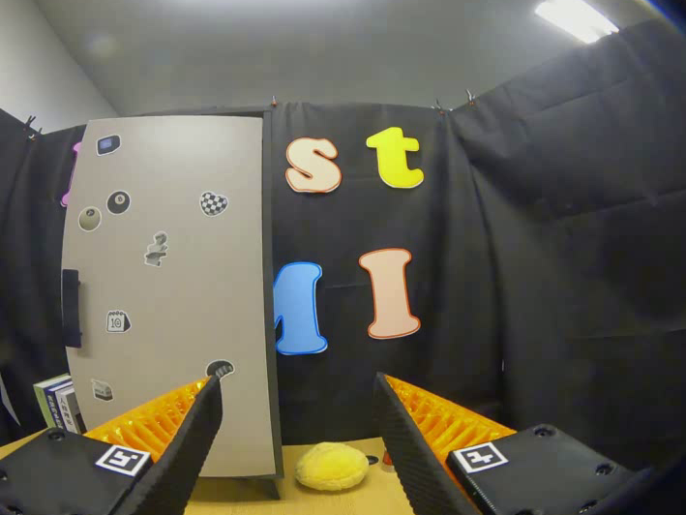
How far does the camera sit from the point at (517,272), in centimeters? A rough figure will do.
78 centimeters

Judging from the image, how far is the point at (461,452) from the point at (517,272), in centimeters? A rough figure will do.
83 centimeters

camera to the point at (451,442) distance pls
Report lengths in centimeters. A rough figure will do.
8 centimeters

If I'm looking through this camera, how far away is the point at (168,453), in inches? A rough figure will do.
3 inches

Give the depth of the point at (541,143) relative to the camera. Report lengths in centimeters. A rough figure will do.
71 centimeters

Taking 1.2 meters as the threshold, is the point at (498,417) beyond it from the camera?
no

